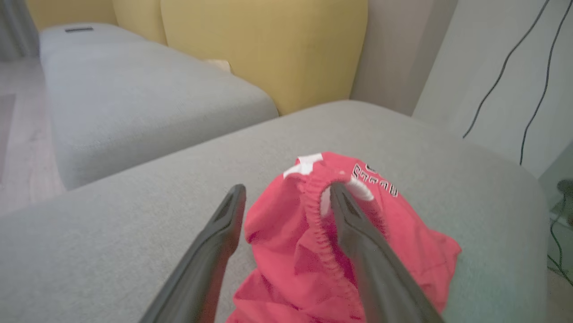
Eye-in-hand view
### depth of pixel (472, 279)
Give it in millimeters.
I'd estimate 220 millimeters.

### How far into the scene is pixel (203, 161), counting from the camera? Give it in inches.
Around 12.9 inches.

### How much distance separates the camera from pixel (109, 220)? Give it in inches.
9.1 inches, roughly.

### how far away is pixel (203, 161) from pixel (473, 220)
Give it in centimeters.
Straight line: 38.6 centimeters.

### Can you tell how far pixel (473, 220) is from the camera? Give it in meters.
Maybe 0.283 meters.

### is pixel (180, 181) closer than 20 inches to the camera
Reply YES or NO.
YES

